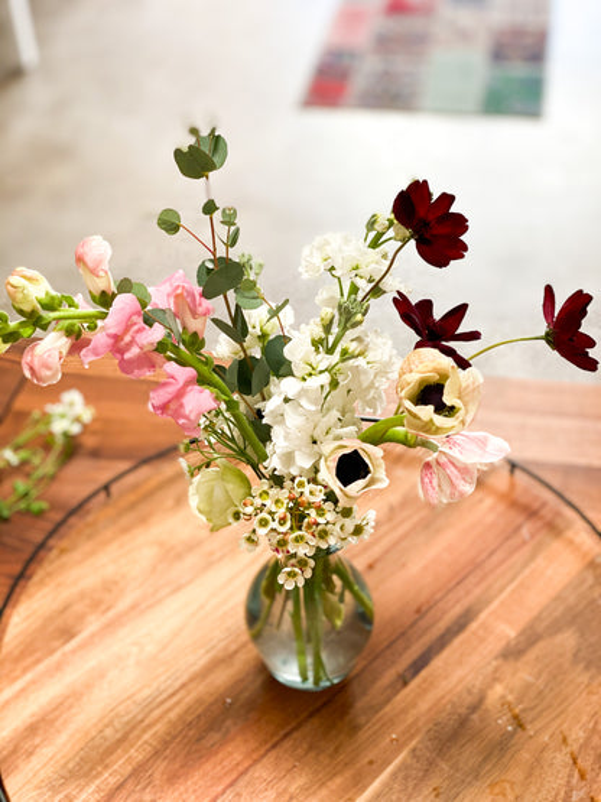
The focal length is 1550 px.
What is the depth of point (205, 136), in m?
0.94
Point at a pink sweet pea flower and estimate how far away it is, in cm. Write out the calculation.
Pixel: (458, 466)
Opposite edges: (422, 494), (494, 437)
Apparent size = √((494 − 422)² + (494 − 437)²) = 92 px
True size ≈ 5.7 cm
Depth = focal length × true size ÷ apparent size = 1550 × 5.7 ÷ 92 = 96.0 cm
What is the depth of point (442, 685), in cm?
119.9
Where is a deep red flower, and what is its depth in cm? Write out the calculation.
Pixel: (431, 223)
Opposite edges: (408, 187), (455, 257)
Apparent size = √((455 − 408)² + (257 − 187)²) = 84 px
True size ≈ 5.2 cm
Depth = focal length × true size ÷ apparent size = 1550 × 5.2 ÷ 84 = 96.0 cm
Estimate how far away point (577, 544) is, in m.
1.31
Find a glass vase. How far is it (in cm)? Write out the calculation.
Pixel: (311, 622)
Opposite edges: (280, 681), (343, 558)
Apparent size = √((343 − 280)² + (681 − 558)²) = 138 px
True size ≈ 10.3 cm
Depth = focal length × true size ÷ apparent size = 1550 × 10.3 ÷ 138 = 115.7 cm
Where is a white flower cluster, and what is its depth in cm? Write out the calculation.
Pixel: (325, 393)
Opposite edges: (269, 467), (374, 331)
Apparent size = √((374 − 269)² + (467 − 331)²) = 172 px
True size ≈ 10.9 cm
Depth = focal length × true size ÷ apparent size = 1550 × 10.9 ÷ 172 = 98.2 cm
